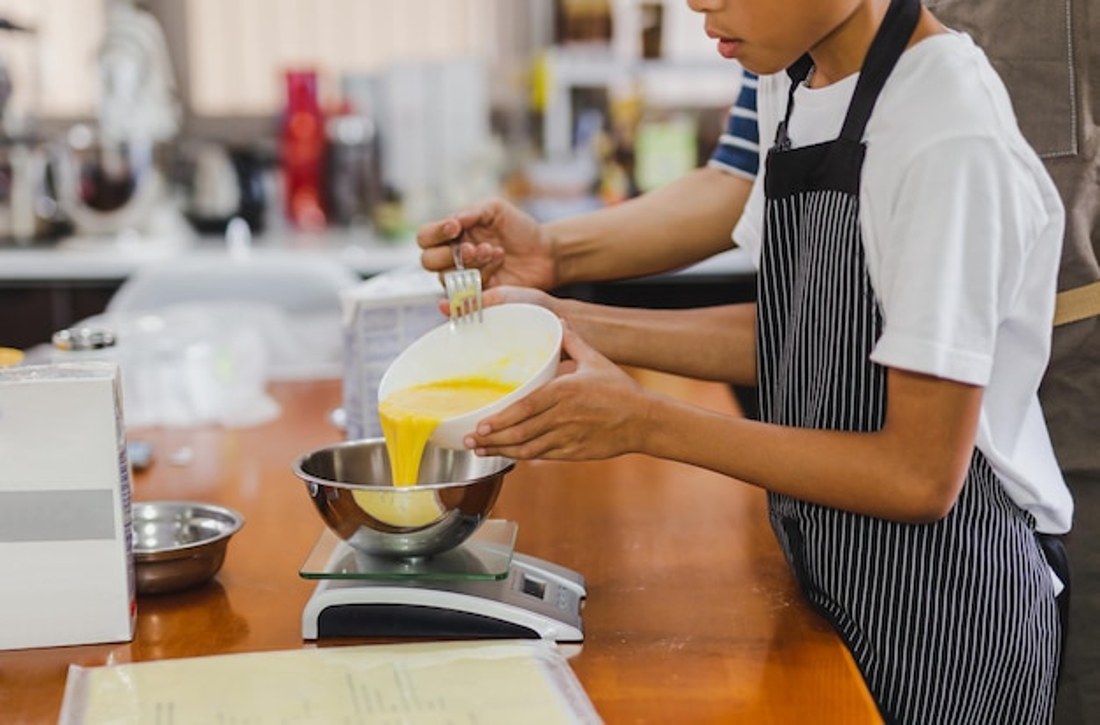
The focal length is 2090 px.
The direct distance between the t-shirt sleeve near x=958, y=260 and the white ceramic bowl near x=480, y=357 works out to 43 centimetres.
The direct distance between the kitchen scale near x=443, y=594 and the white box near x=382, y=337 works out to 56 centimetres.
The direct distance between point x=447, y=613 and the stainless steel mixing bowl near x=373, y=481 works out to 18 centimetres.
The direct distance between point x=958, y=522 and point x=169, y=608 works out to 63 centimetres.
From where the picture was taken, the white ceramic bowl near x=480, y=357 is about 172 centimetres away.
